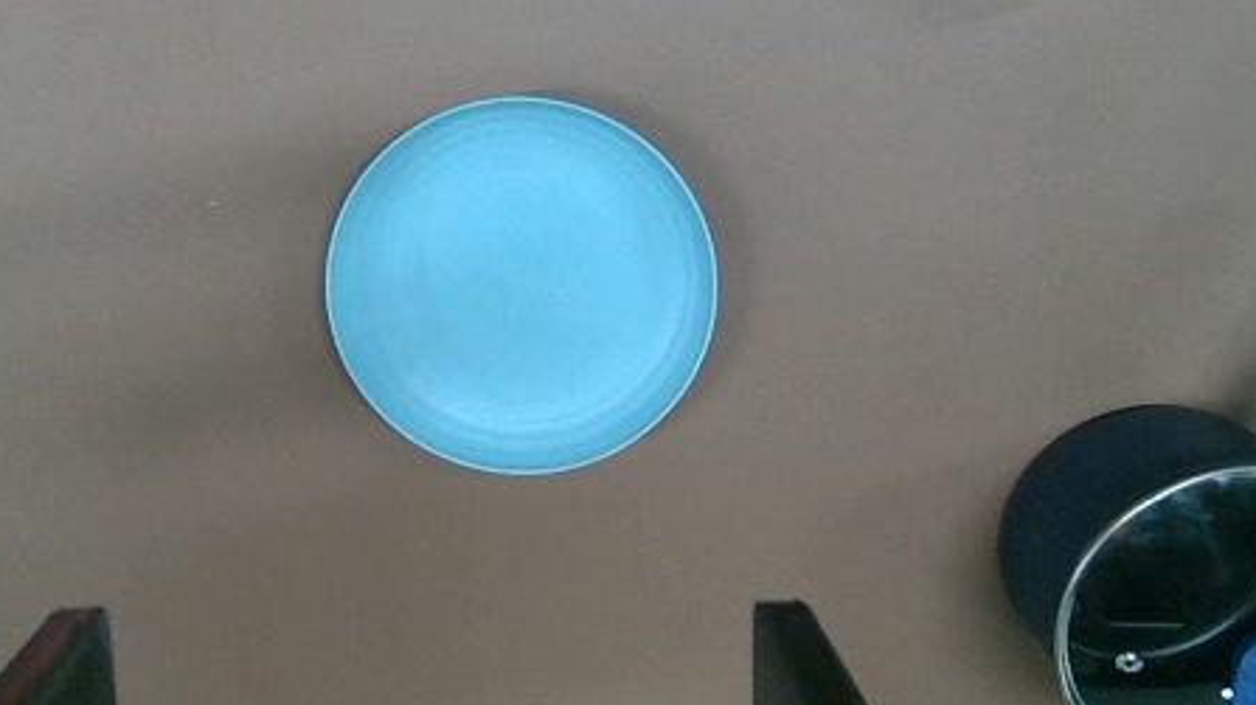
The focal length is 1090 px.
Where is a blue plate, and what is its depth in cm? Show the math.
Pixel: (518, 254)
Endpoints: (327, 286), (715, 286)
Size in pixels = 715 − 327 = 388 px
Actual size ≈ 20.1 cm
Depth = focal length × actual size ÷ size in pixels = 1090 × 20.1 ÷ 388 = 56.5 cm
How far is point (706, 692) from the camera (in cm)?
62.6
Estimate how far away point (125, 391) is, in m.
0.600
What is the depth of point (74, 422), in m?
0.605
